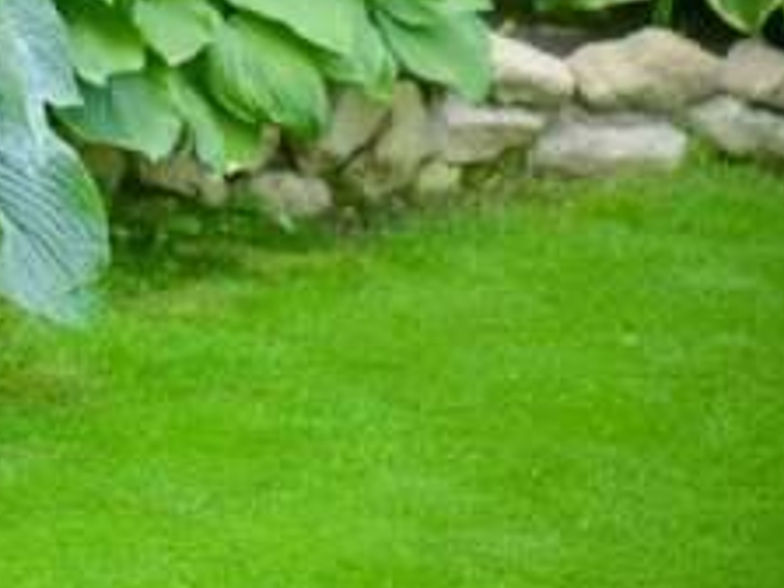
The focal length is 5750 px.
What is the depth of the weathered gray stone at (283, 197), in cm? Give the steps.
Edges: (249, 201), (333, 192)
Real size ≈ 15.3 cm
Size in pixels = √((333 - 249)² + (201 - 192)²) = 84 px
Distance = focal length × real size / size in pixels = 5750 × 15.3 / 84 = 1047.3 cm
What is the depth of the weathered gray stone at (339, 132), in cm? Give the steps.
Edges: (372, 91), (320, 168)
Real size ≈ 17.0 cm
Size in pixels = √((372 - 320)² + (168 - 91)²) = 93 px
Distance = focal length × real size / size in pixels = 5750 × 17.0 / 93 = 1051.1 cm
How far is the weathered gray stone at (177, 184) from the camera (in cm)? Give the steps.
Edges: (133, 162), (232, 191)
Real size ≈ 18.5 cm
Size in pixels = √((232 - 133)² + (191 - 162)²) = 103 px
Distance = focal length × real size / size in pixels = 5750 × 18.5 / 103 = 1032.8 cm
